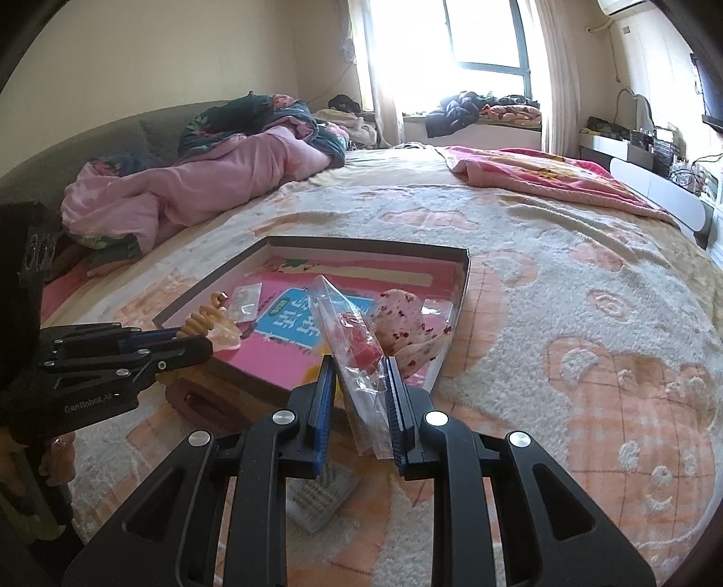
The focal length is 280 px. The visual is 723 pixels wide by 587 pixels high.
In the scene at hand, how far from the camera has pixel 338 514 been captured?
12.2cm

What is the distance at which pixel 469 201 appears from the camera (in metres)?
0.53

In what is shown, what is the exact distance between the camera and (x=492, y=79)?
6.943 feet

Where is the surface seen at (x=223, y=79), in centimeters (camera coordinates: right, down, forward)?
(-103.7, -167.3, 144.9)

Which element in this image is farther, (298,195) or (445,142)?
(445,142)

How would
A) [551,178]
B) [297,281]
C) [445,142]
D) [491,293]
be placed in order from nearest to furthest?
[491,293]
[297,281]
[551,178]
[445,142]

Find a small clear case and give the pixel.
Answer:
[323,501]

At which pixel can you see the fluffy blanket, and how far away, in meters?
(588, 316), 0.221 meters

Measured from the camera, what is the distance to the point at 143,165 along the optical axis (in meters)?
0.80

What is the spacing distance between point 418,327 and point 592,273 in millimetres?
293

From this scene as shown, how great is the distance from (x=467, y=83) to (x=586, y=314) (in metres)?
3.27

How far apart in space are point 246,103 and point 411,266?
1266 mm

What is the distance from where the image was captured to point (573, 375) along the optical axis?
0.17 metres

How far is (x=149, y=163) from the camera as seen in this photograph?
2.941 feet

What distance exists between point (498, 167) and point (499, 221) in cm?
28.8

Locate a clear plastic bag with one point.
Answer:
(348, 343)

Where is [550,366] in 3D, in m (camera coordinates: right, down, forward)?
(0.161, 0.059, 0.187)

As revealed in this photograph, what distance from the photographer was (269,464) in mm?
55

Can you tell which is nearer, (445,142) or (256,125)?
(256,125)

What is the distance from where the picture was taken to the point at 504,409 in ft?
0.55
